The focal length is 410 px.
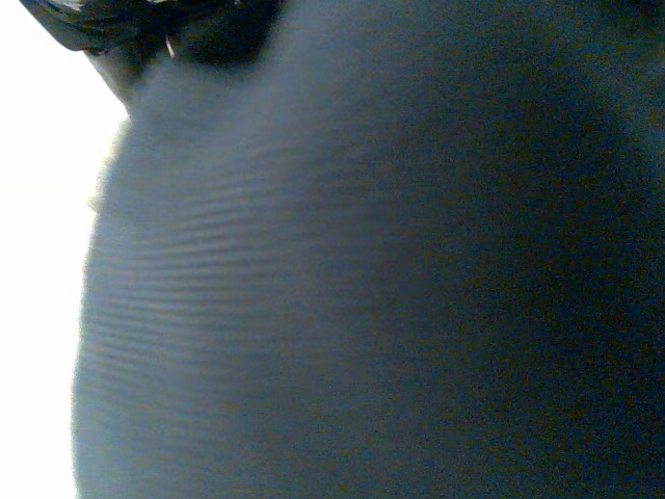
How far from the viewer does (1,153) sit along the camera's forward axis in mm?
484
